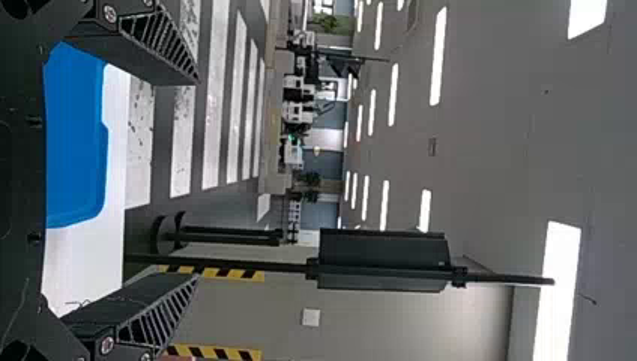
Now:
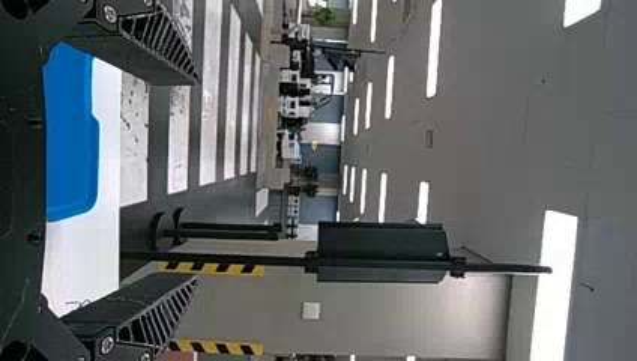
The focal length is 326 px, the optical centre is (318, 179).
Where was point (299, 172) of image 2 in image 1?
[301, 177]
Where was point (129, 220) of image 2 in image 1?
[133, 223]
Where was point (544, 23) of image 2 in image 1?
[548, 35]
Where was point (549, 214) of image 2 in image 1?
[551, 225]
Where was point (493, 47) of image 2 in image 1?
[497, 57]
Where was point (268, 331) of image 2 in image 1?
[267, 337]
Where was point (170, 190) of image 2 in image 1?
[173, 193]
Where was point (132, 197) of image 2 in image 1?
[136, 200]
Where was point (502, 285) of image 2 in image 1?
[503, 296]
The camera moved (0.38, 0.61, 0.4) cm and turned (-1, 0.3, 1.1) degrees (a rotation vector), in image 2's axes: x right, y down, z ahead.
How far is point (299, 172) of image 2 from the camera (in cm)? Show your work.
Match in image 1: (301, 177)
Lens distortion: small
Without the rotation = (301, 177) rotated by (1, -0.3, -1.1) degrees = (299, 172)
Shift in x = 299 − 299 = 0 px, too small to triangulate
Depth ≈ 1257.7 cm
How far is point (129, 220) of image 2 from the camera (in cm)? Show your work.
Match in image 1: (133, 223)
Lens distortion: small
Without the rotation = (133, 223) rotated by (1, -0.3, -1.1) degrees = (132, 221)
Shift in x = 132 − 129 = 3 px, too small to triangulate
Depth ≈ 201.9 cm
